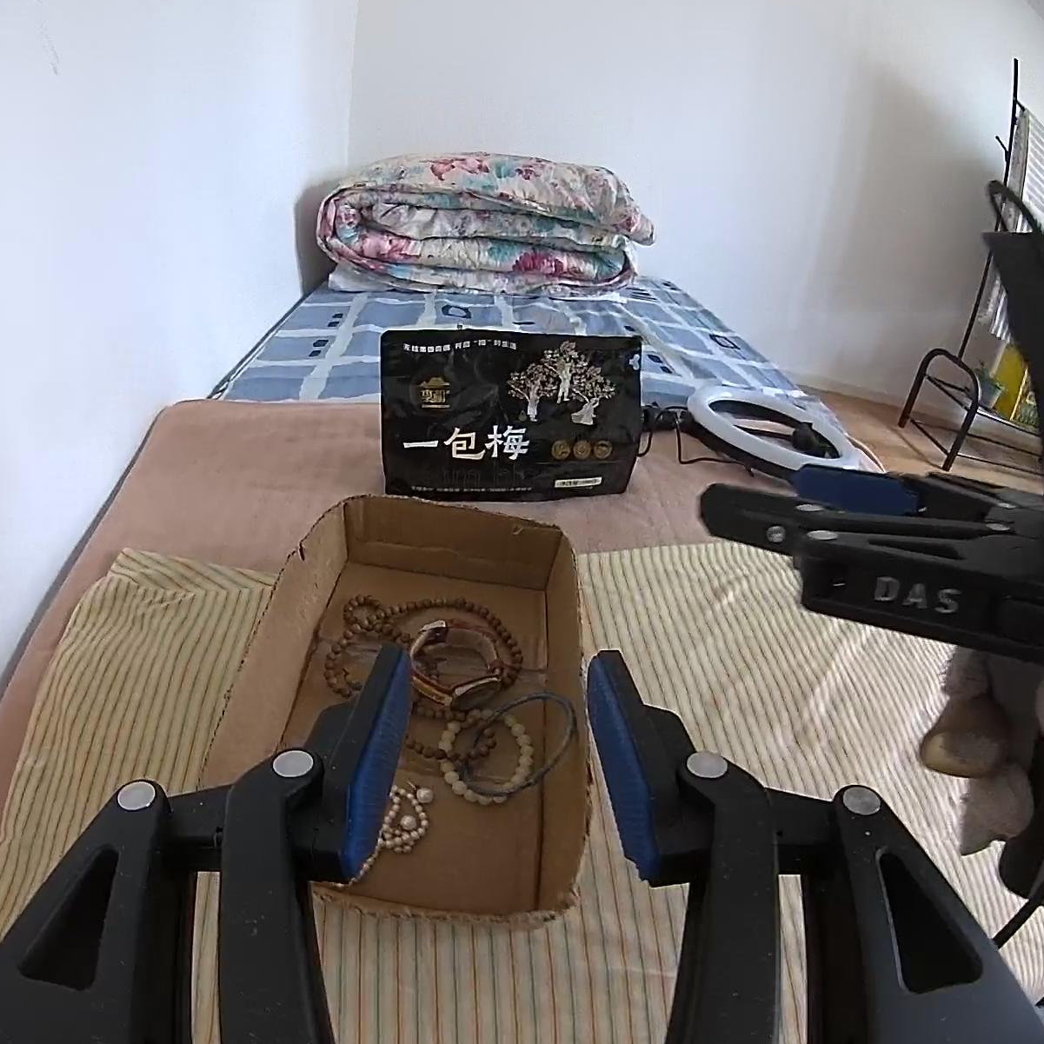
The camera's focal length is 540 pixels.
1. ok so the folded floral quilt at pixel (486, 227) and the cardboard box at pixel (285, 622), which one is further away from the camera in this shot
The folded floral quilt
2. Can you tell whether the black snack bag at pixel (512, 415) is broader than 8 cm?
Yep
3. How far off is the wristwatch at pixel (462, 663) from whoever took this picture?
33.8 cm
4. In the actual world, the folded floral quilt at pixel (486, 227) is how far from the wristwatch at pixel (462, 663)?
101.6 cm
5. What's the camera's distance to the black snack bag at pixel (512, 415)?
46.9 cm
